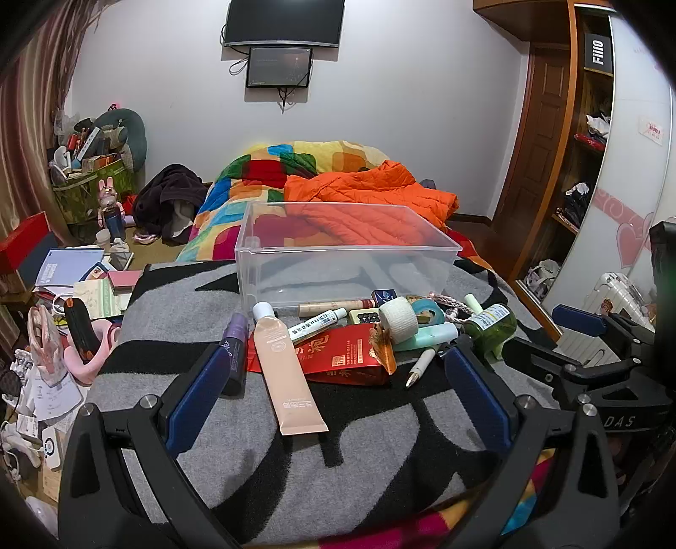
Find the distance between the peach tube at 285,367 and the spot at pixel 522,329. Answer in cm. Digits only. 31
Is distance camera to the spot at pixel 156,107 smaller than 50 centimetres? no
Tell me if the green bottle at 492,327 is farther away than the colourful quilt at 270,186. no
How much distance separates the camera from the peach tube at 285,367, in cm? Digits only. 19
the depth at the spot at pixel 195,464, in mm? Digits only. 118
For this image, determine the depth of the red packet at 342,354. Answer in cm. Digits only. 20
